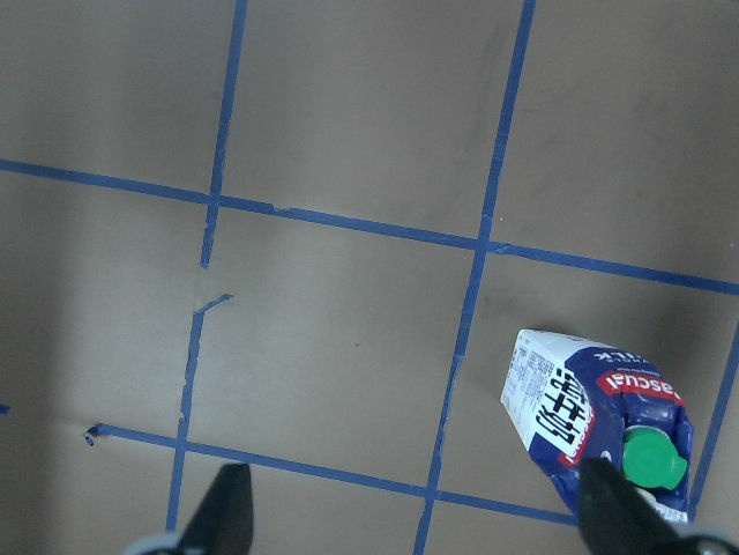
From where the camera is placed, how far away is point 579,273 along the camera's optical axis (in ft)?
1.554

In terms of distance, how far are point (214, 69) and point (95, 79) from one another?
110 mm

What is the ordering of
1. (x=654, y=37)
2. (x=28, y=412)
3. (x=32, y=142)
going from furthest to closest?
(x=28, y=412)
(x=32, y=142)
(x=654, y=37)

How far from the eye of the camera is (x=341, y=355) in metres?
0.497

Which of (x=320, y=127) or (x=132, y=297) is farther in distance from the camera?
(x=132, y=297)

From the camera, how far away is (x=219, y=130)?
0.478 meters

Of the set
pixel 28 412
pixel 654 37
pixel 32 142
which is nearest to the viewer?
pixel 654 37

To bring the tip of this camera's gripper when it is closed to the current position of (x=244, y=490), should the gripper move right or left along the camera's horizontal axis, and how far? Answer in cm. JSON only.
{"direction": "left", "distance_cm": 4.4}

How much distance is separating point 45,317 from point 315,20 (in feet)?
1.231

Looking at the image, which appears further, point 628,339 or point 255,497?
point 255,497

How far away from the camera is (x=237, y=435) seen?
0.514 m

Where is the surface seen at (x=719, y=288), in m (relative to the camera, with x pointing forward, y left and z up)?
(0.467, -0.302, -0.013)

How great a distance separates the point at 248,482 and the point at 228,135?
0.395 meters

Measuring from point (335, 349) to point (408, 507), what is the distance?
0.552 ft

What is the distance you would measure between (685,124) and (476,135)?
0.578 ft

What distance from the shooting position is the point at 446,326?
488 mm

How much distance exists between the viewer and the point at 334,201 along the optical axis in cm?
48.0

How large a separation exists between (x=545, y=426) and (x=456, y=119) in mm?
261

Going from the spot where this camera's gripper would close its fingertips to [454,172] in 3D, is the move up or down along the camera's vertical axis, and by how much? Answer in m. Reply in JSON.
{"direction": "up", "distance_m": 0.149}

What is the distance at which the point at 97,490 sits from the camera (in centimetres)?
53.1

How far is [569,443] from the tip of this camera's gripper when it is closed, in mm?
229

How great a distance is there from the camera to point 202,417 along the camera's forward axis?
1.685 ft

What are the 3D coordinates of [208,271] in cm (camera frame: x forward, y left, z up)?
(49.5, 15.6, 0.3)

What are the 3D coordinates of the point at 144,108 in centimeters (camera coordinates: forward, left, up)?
(48.0, 20.8, 14.9)

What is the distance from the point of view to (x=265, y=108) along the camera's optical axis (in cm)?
47.3

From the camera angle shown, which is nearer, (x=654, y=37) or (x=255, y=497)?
(x=654, y=37)

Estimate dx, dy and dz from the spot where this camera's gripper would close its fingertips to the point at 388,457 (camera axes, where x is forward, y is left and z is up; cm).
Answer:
(34.7, -0.1, -11.4)
